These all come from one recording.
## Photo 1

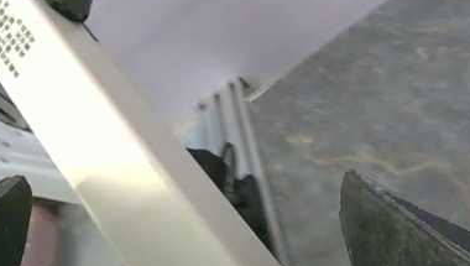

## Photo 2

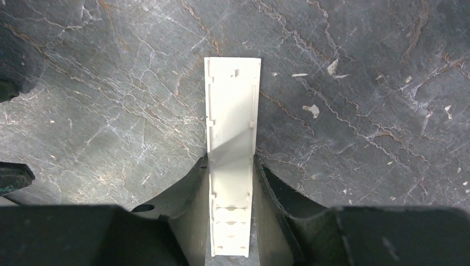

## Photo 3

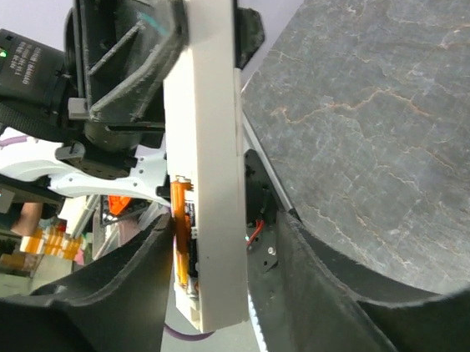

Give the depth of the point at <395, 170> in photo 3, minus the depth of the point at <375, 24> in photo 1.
-34.4 cm
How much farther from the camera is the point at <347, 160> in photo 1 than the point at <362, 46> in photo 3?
14.1 cm
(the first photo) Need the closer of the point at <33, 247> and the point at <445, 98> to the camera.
The point at <445, 98>
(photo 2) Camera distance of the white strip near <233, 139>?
14.5 cm
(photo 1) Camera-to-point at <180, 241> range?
14.0 cm
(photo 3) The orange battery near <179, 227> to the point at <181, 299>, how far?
3.2 cm
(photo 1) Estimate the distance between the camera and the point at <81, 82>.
15.7 cm
